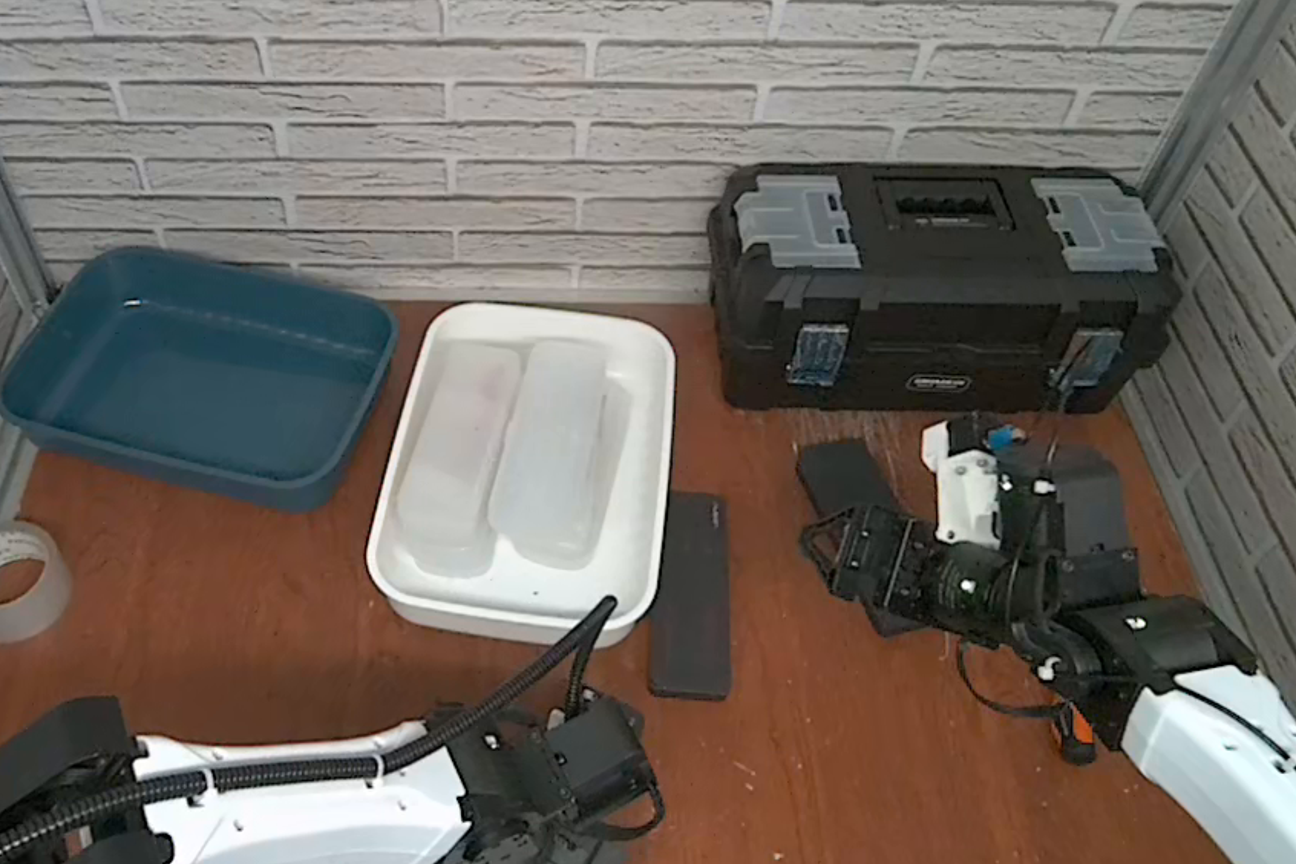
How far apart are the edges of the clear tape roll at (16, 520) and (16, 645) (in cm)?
11.0
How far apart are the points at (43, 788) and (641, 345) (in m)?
0.768
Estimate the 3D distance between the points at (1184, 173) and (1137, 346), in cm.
20.6
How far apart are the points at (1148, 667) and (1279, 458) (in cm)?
56.2
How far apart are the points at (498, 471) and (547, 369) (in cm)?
12.9
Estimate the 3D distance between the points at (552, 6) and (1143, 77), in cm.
57.7
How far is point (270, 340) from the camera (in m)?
1.188
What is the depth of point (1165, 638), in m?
0.572
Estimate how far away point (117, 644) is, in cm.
96.7
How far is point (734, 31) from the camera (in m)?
1.029
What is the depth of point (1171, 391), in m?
1.148
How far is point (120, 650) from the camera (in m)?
0.966
